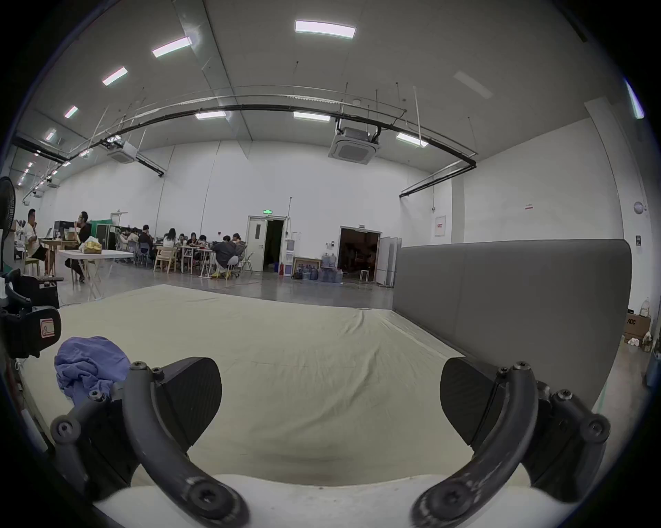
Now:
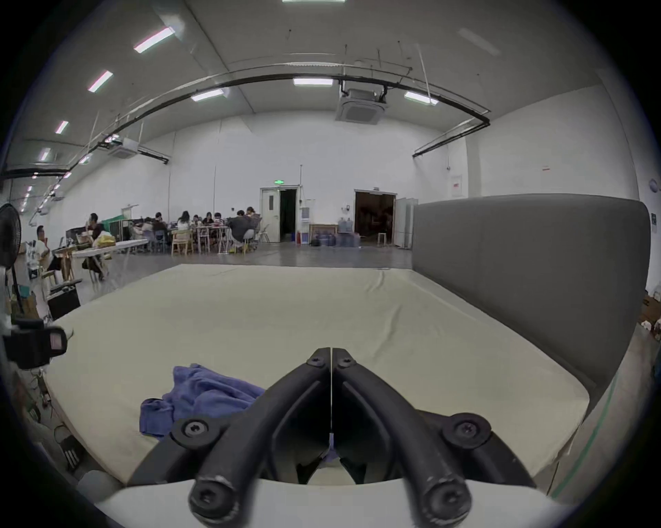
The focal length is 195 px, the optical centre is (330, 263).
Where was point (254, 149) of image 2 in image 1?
[248, 175]
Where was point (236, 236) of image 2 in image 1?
[220, 261]
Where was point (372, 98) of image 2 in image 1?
[365, 138]
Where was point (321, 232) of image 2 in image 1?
[304, 265]
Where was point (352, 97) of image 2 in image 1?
[346, 135]
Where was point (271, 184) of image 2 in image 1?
[259, 212]
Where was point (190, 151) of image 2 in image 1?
[185, 168]
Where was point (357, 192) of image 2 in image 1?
[343, 228]
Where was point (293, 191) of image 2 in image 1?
[281, 222]
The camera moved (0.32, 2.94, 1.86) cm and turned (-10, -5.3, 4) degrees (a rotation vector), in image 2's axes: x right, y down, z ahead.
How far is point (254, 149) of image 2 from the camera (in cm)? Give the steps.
Same point in image 1: (248, 175)
Lens distortion: too large to triangulate
Depth ≈ 620.3 cm
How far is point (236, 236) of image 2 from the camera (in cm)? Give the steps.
Same point in image 1: (220, 261)
Lens distortion: too large to triangulate
Depth ≈ 454.5 cm
